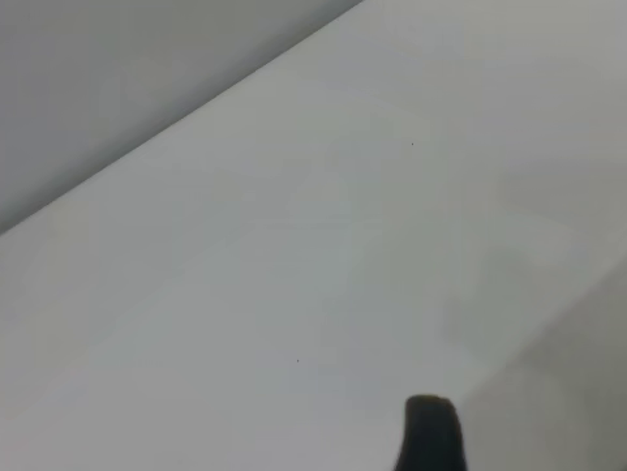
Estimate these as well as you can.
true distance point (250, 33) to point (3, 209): 179 millimetres
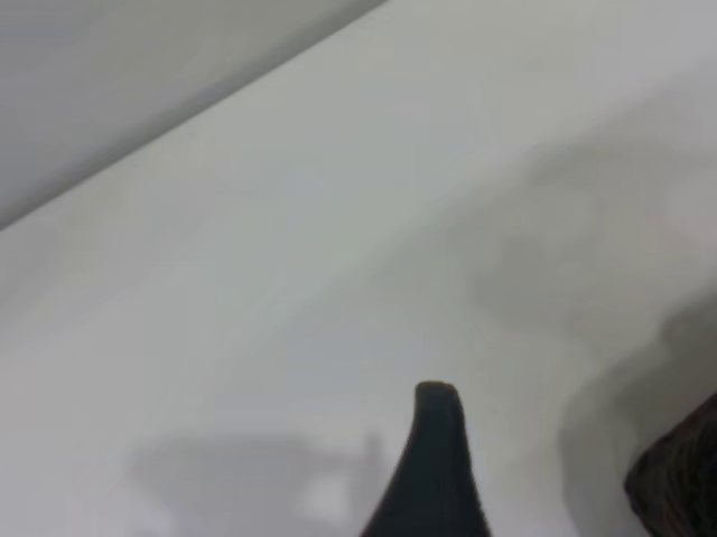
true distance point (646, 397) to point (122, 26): 381 millimetres
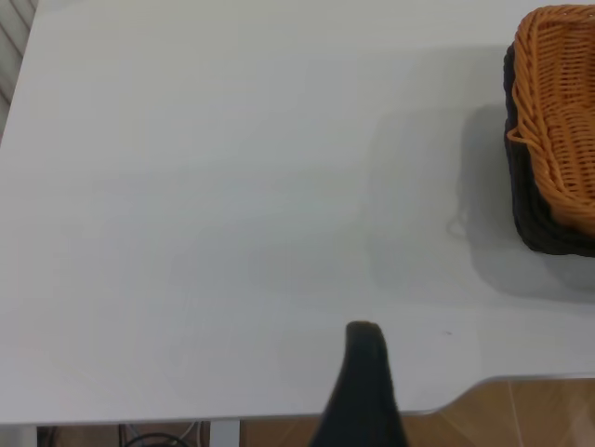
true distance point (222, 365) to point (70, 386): 123 millimetres
